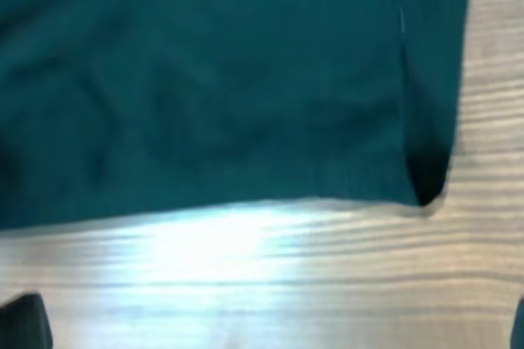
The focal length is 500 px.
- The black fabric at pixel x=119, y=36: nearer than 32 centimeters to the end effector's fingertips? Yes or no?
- yes
